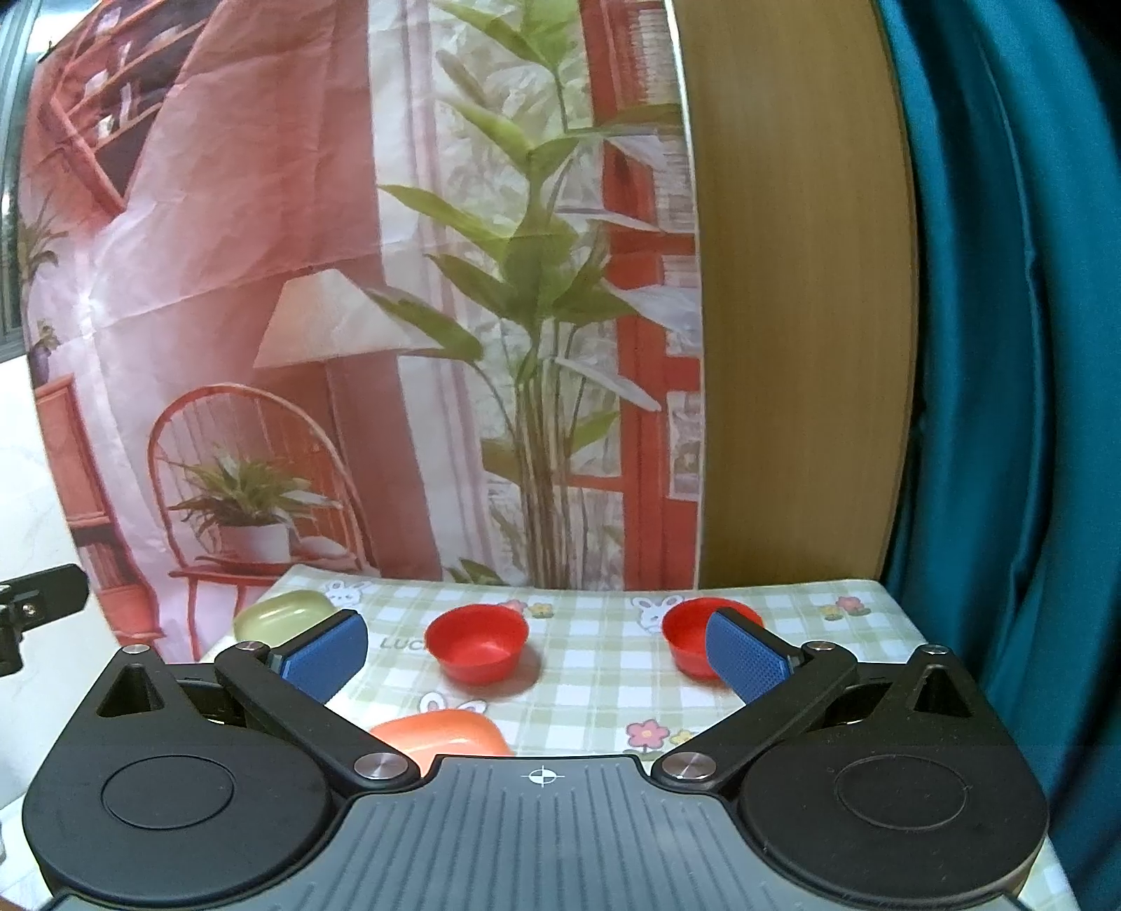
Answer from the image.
ok so the green checked cloth at (x=597, y=681) and the orange plate at (x=453, y=731), which one is further away from the camera in this shot
Answer: green checked cloth
how wide the red bowl at (x=476, y=643) is? Report lengths in cm. Roughly is fine. Leave out the unit.
Answer: 11
How far away from the viewer does the tall leafy plant at (x=534, y=276) sit? Report lengths in cm. Roughly is fine. Leave out the unit.
Answer: 60
